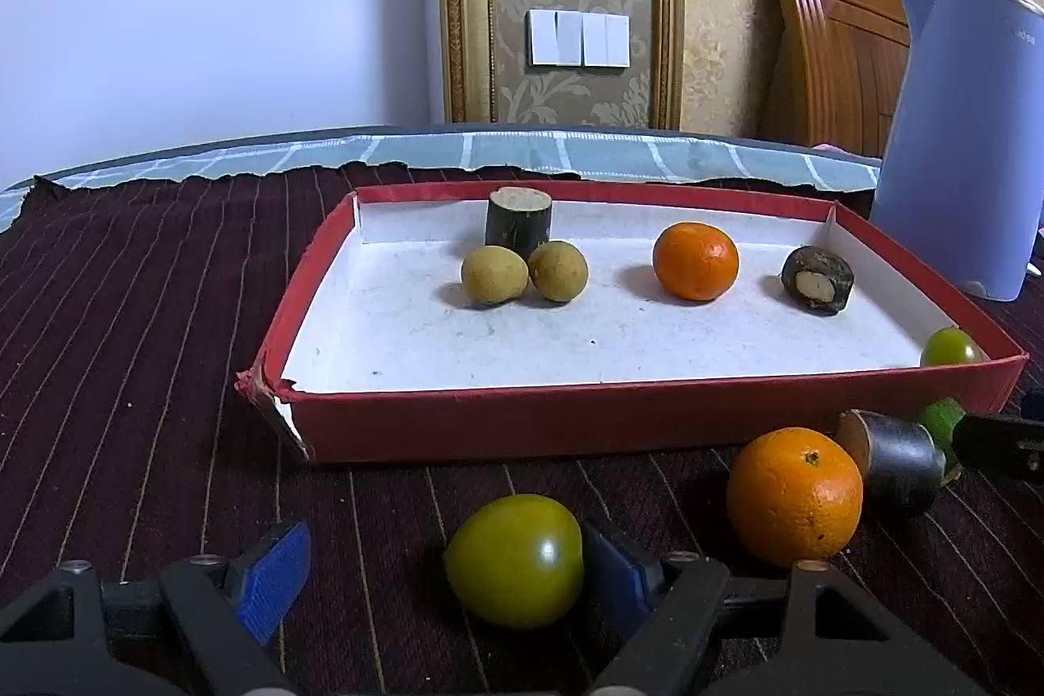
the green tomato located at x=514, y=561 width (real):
3.3 centimetres
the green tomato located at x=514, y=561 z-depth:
13.1 centimetres
